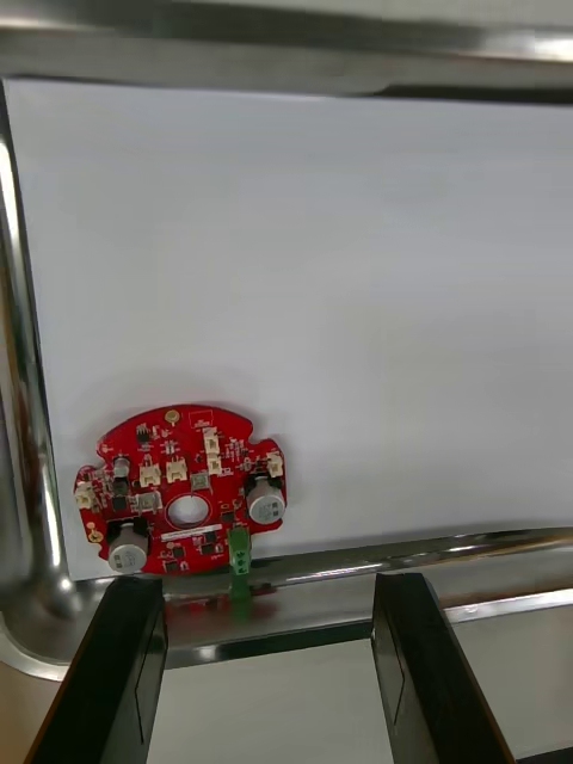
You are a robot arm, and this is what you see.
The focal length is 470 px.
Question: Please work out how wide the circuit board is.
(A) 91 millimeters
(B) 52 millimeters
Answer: A

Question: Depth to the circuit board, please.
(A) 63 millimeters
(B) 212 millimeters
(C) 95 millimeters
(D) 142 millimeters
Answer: B

